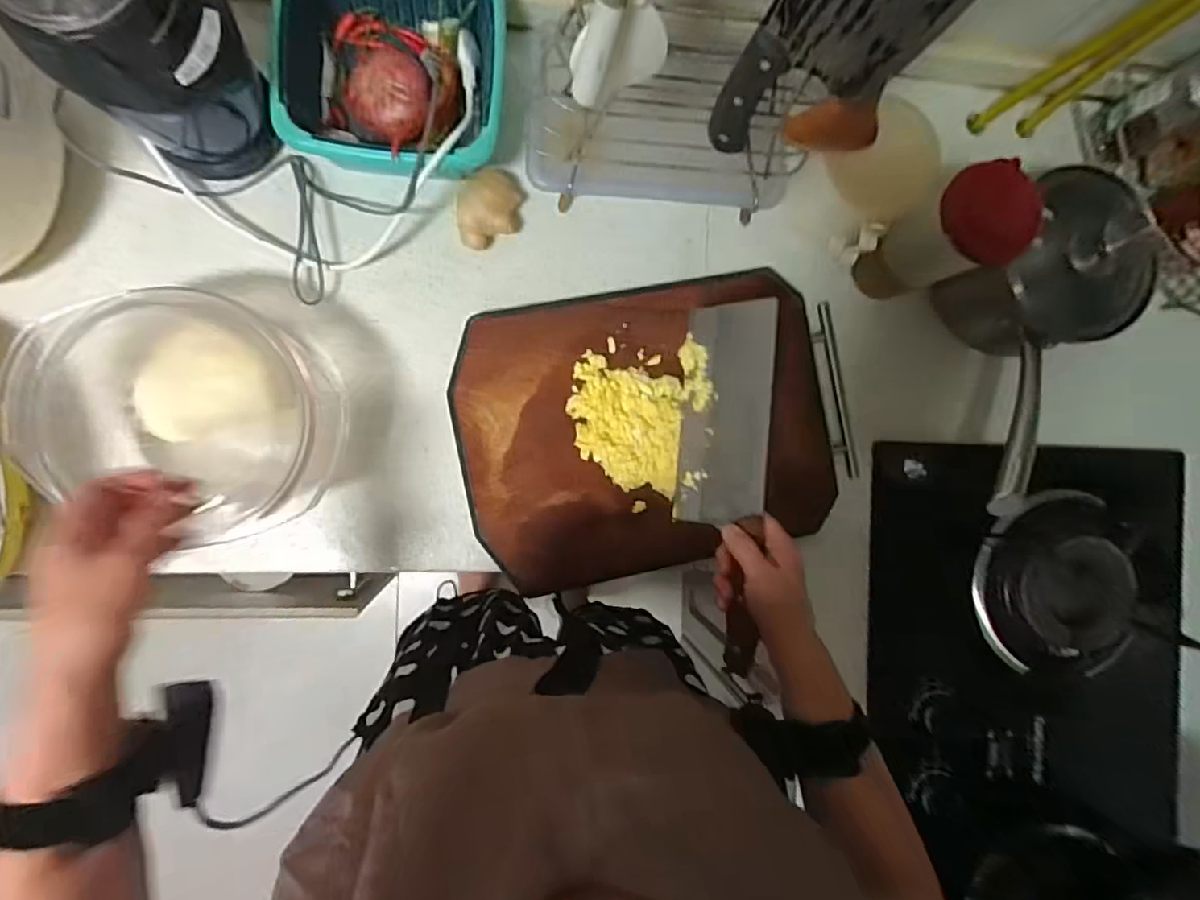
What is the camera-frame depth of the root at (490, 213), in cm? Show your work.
Edges: (489, 167), (489, 248)
Real span across the line of sight ≈ 8.2 cm
Apparent span = 248 - 167 = 81 px
Focal length ≈ 580 px
Distance from the camera = focal length * real span / apparent span = 580 * 8.2 / 81 = 58.7 cm
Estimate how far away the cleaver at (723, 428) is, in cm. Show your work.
Edges: (738, 301), (718, 526)
Real span across the line of sight ≈ 20.4 cm
Apparent span = sqrt((738 - 718)^2 + (526 - 301)^2) = 226 px
Distance from the camera = focal length * real span / apparent span = 580 * 20.4 / 226 = 52.4 cm
